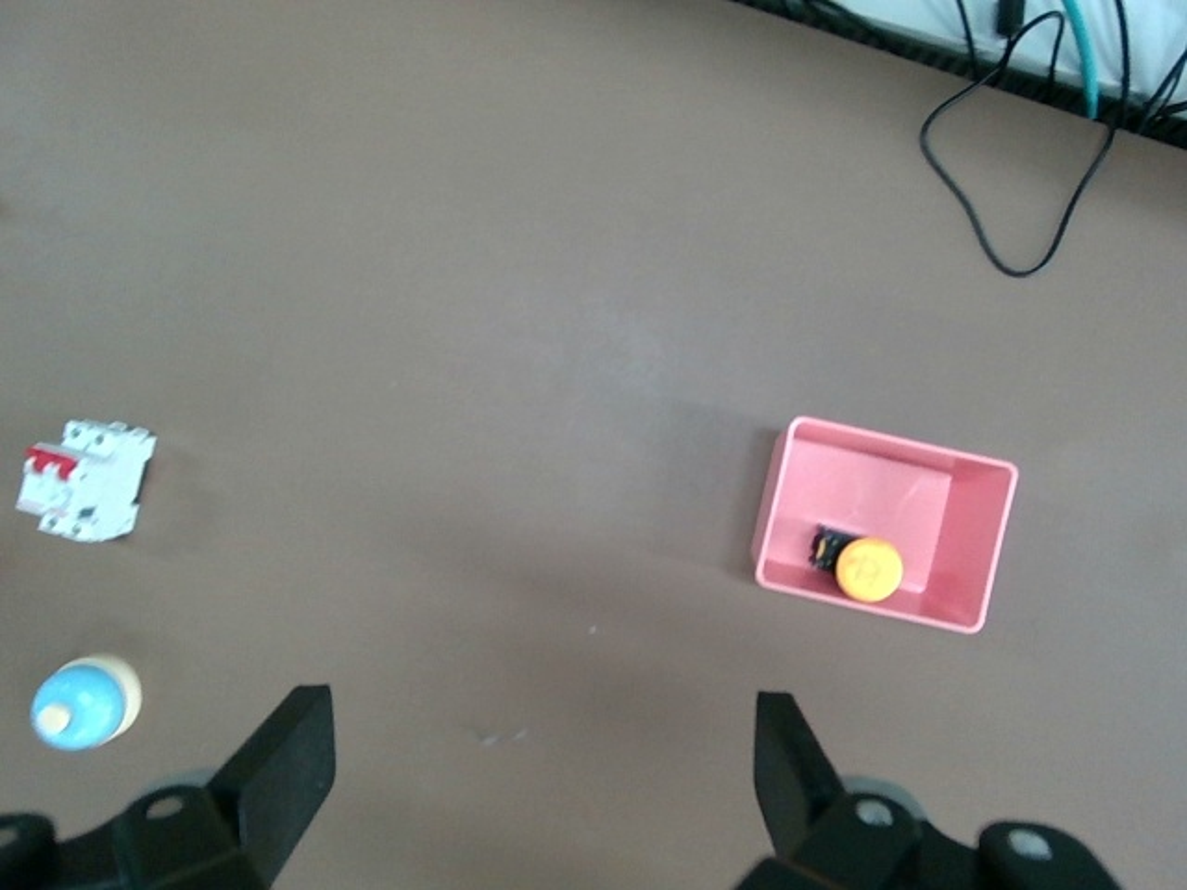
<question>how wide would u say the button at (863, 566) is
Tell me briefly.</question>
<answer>Best guess: 4 cm.</answer>
